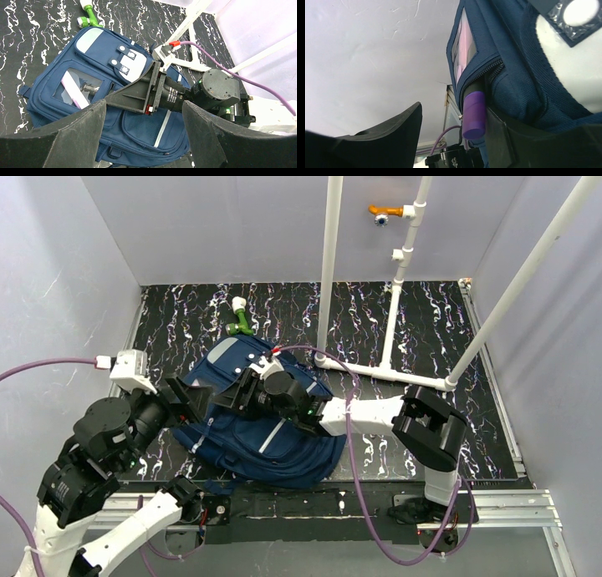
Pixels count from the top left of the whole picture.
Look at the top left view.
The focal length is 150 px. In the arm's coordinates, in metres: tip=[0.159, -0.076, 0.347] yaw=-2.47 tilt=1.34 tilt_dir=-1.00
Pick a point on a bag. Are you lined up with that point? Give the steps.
Bag: pixel (140, 126)
Spot straight below the gripper: (97, 137)
Offset right in the picture ≈ 0.073 m
Offset up in the picture ≈ 0.013 m
Picture right, in the arm's axes = (cos(yaw), sin(yaw)) = (cos(-2.47), sin(-2.47)) = (-0.783, -0.622)
Picture up, in the arm's axes = (-sin(yaw), cos(yaw)) = (0.622, -0.783)
Move = offset right × picture right + offset up × picture up = 0.073 × (-0.783, -0.622) + 0.013 × (0.622, -0.783) = (-0.049, -0.056) m
New position = tip + move = (0.159, -0.076) + (-0.049, -0.056) = (0.110, -0.132) m
Length of the move = √((-0.049)² + (-0.056)²) = 0.074 m
Lined up (within 0.02 m)? 0.074 ≥ 0.02, so no
